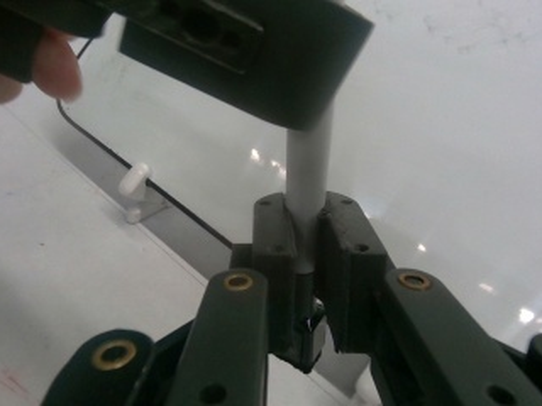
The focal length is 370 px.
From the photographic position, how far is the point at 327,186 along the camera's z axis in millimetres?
189

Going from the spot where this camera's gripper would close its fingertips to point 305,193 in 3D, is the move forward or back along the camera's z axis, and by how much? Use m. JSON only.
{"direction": "back", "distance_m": 0.023}

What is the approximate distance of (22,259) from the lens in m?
0.206

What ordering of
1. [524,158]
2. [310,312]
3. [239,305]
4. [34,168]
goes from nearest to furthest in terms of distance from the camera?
[239,305] < [310,312] < [524,158] < [34,168]

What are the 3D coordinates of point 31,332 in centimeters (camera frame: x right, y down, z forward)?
(-11.6, 6.3, 17.7)

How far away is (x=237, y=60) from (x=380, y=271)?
0.171 ft

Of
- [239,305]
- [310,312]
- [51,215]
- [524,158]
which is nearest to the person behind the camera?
[239,305]

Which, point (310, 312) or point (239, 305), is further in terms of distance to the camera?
point (310, 312)

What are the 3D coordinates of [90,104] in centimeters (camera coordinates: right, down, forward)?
(-12.7, -7.0, 25.9)

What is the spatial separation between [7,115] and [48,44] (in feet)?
0.897

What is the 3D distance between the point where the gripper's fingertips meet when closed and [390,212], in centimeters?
7.9

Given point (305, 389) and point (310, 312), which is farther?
point (305, 389)

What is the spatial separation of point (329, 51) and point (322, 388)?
0.537ft

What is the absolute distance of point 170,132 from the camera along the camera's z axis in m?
0.230

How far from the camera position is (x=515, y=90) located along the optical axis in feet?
0.566

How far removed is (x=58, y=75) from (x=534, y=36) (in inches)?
8.11

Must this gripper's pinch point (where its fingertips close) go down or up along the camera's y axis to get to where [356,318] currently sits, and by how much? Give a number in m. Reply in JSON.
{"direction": "down", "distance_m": 0.018}

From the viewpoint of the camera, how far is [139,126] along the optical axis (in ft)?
0.783

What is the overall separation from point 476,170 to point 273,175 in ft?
0.322

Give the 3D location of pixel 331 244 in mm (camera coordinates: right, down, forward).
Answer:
(14, 10, 87)

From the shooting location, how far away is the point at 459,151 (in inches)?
6.79

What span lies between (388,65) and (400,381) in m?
0.172

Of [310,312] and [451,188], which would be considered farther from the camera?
[451,188]

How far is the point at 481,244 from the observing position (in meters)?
0.159

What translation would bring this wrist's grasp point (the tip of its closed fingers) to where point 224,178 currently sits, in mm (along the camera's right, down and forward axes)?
(-35, -20, 96)

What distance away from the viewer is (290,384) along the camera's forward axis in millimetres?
177

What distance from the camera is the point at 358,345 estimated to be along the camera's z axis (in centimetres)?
7.9
